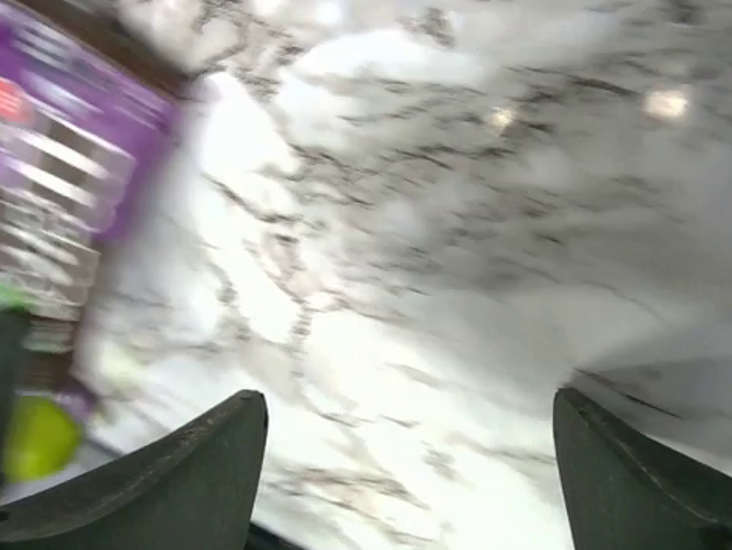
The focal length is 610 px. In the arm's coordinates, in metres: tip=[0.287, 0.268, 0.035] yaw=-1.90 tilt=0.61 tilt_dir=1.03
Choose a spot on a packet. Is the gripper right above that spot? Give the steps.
Packet: pixel (66, 111)
Spot straight below the gripper: (455, 351)
Error right in the image ≈ -0.102 m
Error up in the image ≈ 0.052 m
Image right, in the arm's axes = (cos(yaw), sin(yaw)) = (cos(-1.90), sin(-1.90)) = (-0.323, -0.946)
Image up, in the arm's axes = (-sin(yaw), cos(yaw)) = (0.946, -0.323)
Move = error right * image right + error up * image up = -0.102 * (-0.323, -0.946) + 0.052 * (0.946, -0.323) = (0.082, 0.080) m
Goal = tip + move = (0.287, 0.268) + (0.082, 0.080) = (0.369, 0.348) m
Distance to move = sqrt(0.082^2 + 0.080^2) = 0.115 m
Lined up (within 0.02 m)? 0.115 >= 0.02, so no
